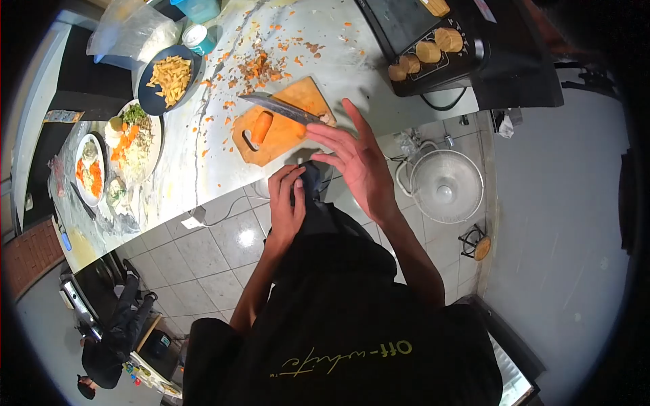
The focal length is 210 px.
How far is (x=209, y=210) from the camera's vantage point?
1.340 meters

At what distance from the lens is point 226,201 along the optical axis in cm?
134.7

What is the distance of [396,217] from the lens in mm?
268

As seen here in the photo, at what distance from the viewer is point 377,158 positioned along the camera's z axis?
0.238 meters

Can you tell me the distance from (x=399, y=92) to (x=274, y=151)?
1.136 feet

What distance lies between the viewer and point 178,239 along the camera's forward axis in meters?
1.471

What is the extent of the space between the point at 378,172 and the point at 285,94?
1.078 ft

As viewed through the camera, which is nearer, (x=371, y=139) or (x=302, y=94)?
(x=371, y=139)

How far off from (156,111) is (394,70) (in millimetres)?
609

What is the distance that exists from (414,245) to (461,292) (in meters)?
2.468

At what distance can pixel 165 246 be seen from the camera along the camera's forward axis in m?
1.454

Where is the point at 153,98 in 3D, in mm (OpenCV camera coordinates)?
(-462, -291, 386)

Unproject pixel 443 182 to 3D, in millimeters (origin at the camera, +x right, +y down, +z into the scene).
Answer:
(790, -128, 1138)

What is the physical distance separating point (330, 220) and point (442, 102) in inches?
19.21

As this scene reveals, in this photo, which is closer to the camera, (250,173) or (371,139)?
(371,139)

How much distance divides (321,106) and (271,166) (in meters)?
0.185

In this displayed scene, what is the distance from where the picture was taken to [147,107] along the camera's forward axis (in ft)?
1.287

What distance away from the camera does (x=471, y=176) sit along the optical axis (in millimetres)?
1020

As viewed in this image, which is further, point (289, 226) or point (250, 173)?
point (250, 173)

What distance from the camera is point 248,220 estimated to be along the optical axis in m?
1.493

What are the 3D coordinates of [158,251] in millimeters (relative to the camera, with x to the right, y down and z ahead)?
(-1479, 448, 1460)
